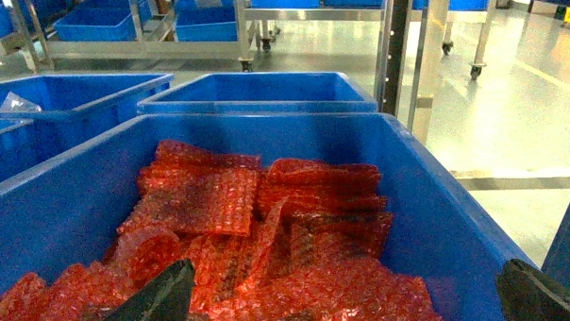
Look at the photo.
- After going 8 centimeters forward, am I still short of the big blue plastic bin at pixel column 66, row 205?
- yes
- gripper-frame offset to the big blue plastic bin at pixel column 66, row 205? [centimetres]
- 22.9 centimeters to the left, 11.5 centimeters down, 20.1 centimeters forward
